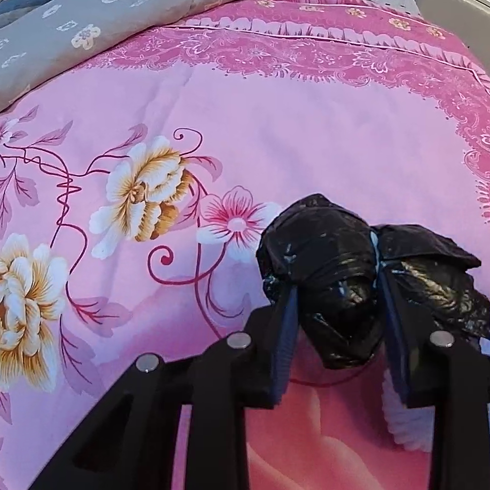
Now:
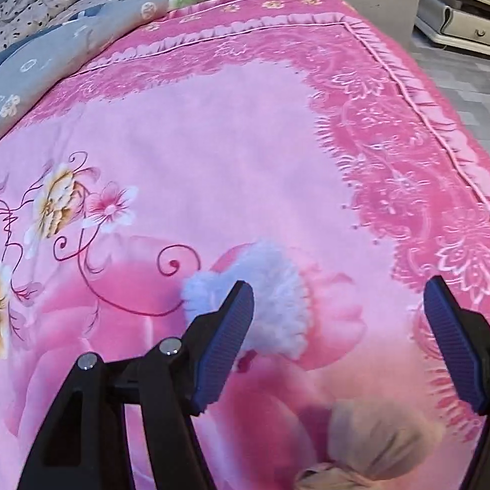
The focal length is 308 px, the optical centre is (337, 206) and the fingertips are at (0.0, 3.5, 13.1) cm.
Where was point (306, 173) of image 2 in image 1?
[474, 243]
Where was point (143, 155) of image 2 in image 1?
[285, 164]
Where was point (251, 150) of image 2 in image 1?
[422, 201]
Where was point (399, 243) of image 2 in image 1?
out of view
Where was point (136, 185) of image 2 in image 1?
[278, 203]
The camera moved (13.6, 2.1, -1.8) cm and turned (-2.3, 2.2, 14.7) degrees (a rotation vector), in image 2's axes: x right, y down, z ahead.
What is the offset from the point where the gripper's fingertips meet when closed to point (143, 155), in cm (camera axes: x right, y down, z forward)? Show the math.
In image 1: (285, 164)
Lens distortion: too large to triangulate
Depth ≈ 26.1 cm
Right of the camera ≈ -19.5 cm
Down from the camera ≈ -5.2 cm
From the fingertips = (right, down, depth) - fingertips = (-19.5, -5.2, 26.1) - (0.0, 3.5, 13.1) = (-19.5, -8.7, 13.0) cm
Between the fingers? no
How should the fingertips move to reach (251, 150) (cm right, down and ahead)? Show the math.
In image 1: (422, 201)
Lens distortion: small
Without the rotation = (422, 201) rotated by (2.3, -2.2, -14.7) degrees = (404, 169)
Disparity in x = 404 - 251 = 153 px
Pixels from centre = 404 - 337 = 67 px
Depth = (focal length · move right - pixels from centre · move ahead) / disparity = (308 · 13.6 - 67 · (-1.8)) / 153 = (4188.8 - (-120.6)) / 153 = 4309.4 / 153 = 28.2 cm
Right of the camera ≈ -8.2 cm
Down from the camera ≈ -5.4 cm
From the fingertips = (right, down, depth) - fingertips = (-8.2, -5.4, 28.2) - (0.0, 3.5, 13.1) = (-8.2, -8.9, 15.1) cm
Between the fingers? no
